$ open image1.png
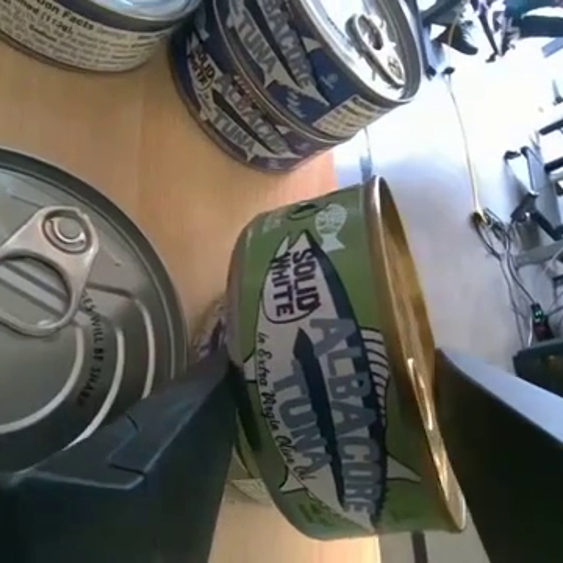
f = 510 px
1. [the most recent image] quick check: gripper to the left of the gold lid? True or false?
true
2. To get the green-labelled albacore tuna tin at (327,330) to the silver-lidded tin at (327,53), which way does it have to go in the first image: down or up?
up
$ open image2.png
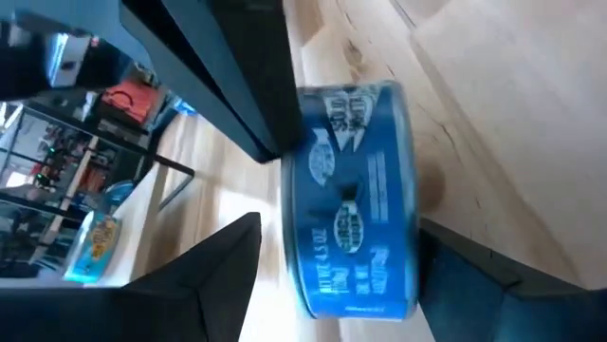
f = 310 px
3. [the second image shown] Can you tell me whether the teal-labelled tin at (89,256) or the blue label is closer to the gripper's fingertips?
the blue label
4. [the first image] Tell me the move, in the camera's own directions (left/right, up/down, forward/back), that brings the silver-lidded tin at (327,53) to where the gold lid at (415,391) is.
right: 10 mm, down: 94 mm and back: 78 mm
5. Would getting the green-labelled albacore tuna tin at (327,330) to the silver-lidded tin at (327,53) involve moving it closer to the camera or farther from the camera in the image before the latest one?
farther
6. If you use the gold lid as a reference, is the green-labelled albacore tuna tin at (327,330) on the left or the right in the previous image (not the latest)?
left
